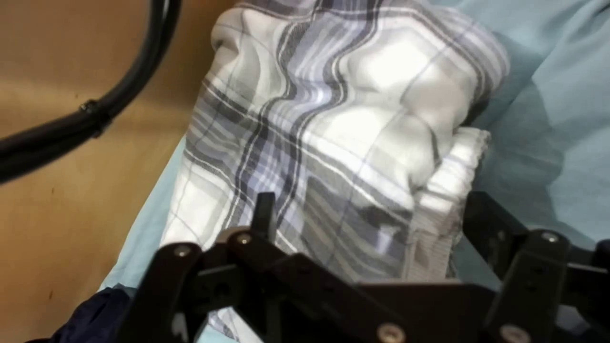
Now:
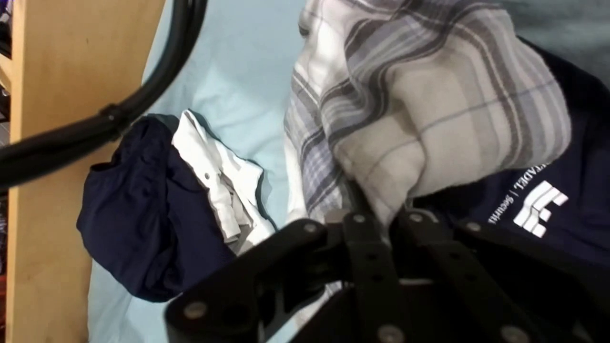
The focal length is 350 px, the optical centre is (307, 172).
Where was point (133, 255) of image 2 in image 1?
out of view
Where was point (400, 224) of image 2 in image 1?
on the gripper
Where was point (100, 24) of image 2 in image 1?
[76, 173]
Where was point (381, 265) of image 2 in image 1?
on the gripper
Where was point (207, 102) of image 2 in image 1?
hidden
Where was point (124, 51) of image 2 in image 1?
[107, 204]
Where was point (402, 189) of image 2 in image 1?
moved
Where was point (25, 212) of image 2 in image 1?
out of view
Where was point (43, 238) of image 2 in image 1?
out of view
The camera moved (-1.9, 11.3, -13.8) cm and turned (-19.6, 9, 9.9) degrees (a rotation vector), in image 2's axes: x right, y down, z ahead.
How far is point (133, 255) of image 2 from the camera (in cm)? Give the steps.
Match in image 1: out of view, so can't triangulate
Depth by eye ≈ 44.6 cm
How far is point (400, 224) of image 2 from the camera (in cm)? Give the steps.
Match in image 1: it moves with the camera, so can't triangulate
Depth by eye ≈ 13.3 cm
